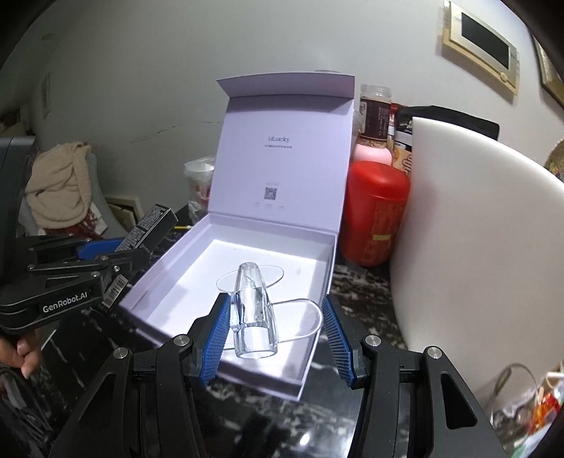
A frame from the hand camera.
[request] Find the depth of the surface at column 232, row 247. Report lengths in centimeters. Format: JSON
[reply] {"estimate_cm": 37.3}
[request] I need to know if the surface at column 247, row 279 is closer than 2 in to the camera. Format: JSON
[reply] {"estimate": false}
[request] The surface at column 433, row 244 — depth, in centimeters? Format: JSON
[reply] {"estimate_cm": 18.8}
